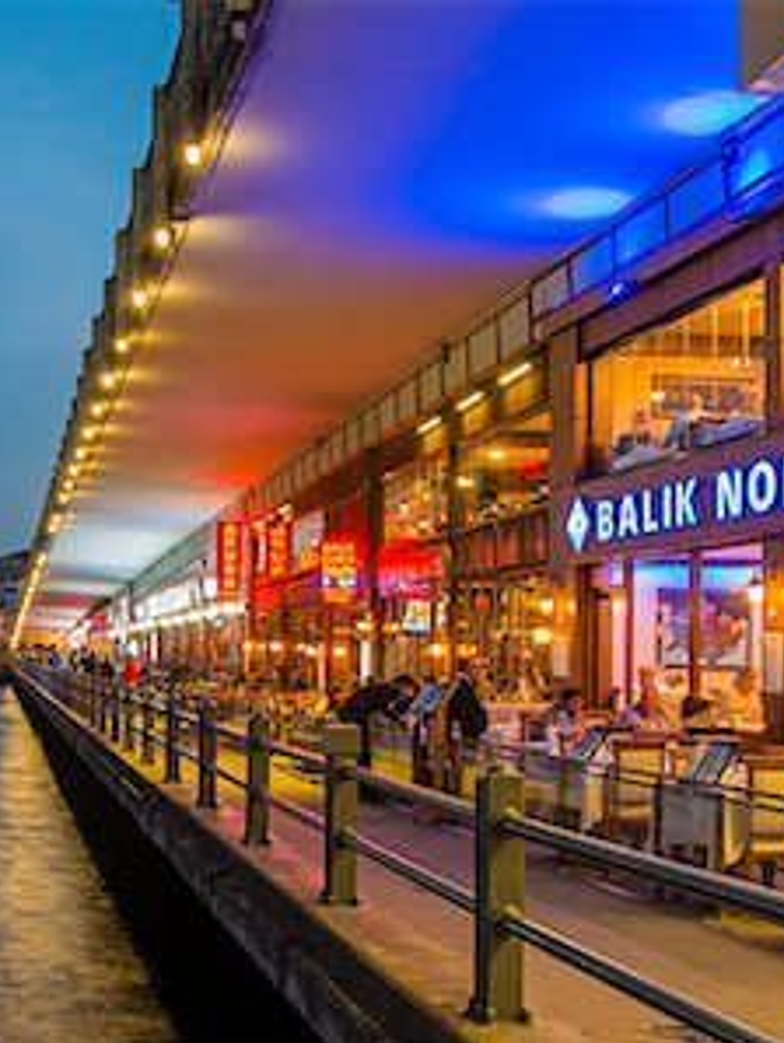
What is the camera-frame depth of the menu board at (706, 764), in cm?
1102.3
